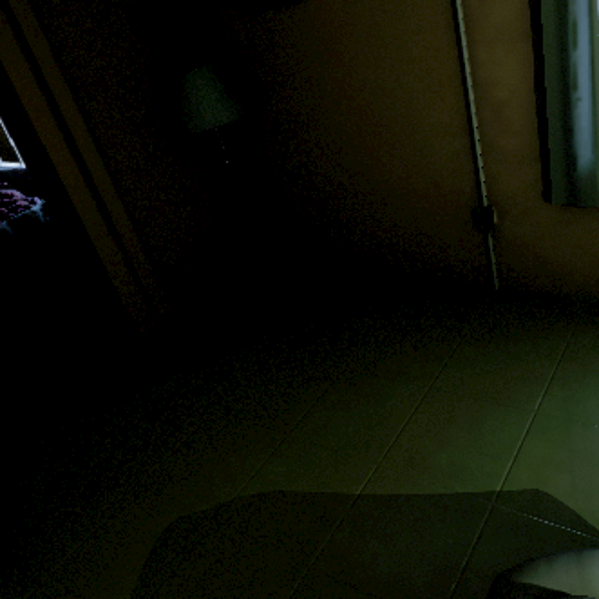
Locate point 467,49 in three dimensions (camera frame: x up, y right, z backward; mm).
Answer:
(1177, 798, -2632)

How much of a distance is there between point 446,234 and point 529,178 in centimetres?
62

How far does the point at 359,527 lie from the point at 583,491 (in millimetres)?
832

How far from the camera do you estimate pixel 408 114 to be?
301 centimetres

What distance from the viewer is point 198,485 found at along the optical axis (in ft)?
8.73

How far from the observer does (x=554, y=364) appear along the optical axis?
8.65ft

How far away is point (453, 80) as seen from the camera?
9.05 ft

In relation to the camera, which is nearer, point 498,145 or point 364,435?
point 364,435

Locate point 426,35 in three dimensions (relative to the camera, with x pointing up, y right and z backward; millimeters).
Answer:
(1278, 618, -2710)

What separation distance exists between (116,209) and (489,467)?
2479 millimetres

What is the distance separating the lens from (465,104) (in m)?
2.79

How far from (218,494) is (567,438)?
148cm

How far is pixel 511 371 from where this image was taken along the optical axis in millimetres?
2681

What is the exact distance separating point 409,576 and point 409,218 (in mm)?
2011

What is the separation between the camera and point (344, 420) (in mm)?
2734

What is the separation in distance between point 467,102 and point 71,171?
84.1 inches

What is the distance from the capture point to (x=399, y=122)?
3.07m

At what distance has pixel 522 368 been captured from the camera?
2679 mm

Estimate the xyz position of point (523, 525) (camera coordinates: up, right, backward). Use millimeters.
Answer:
(-792, 796, -2031)
